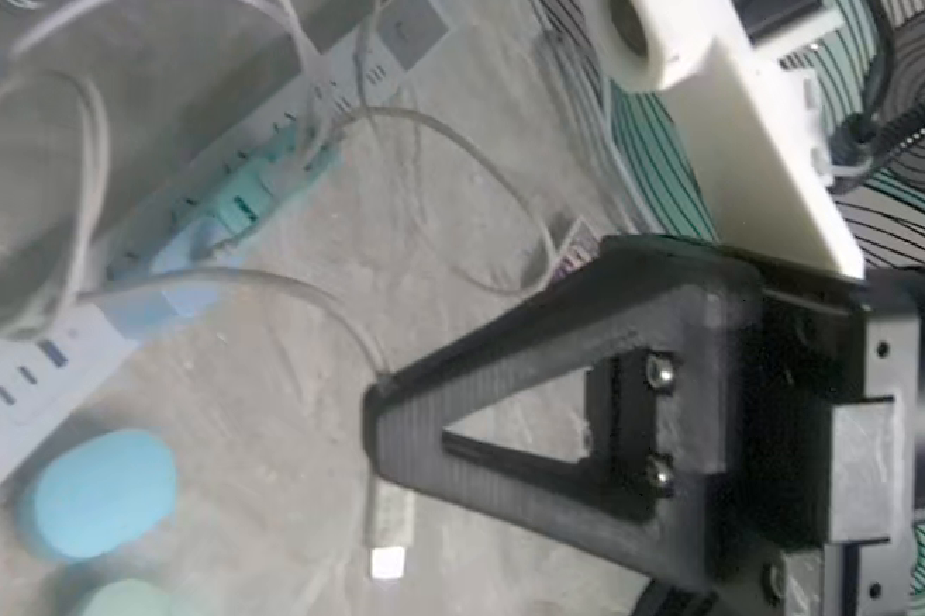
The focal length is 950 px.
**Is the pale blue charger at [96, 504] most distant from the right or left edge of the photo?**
right

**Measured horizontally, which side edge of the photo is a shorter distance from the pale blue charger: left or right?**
left

